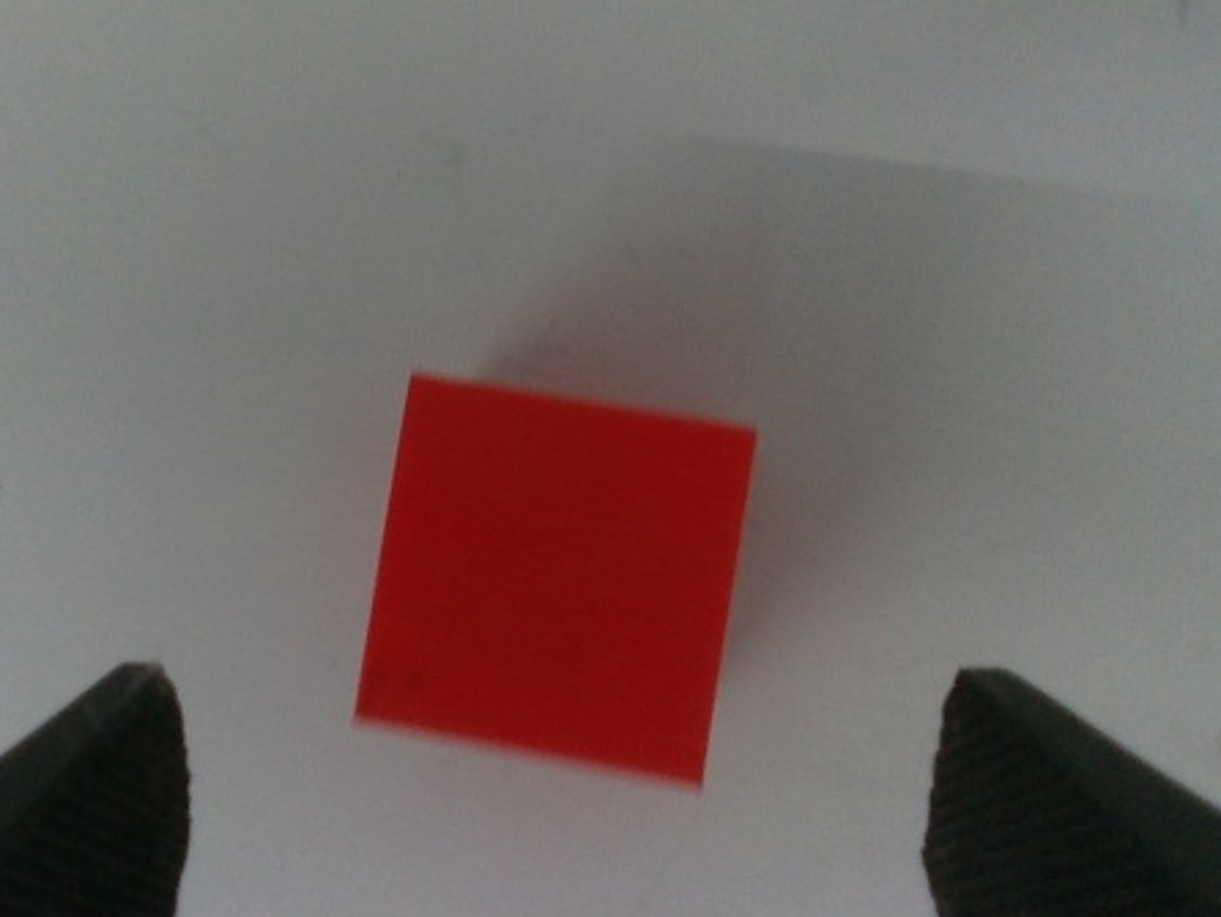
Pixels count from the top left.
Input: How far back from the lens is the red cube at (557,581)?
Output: 16.9 centimeters
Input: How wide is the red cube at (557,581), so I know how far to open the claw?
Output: 4.8 centimeters
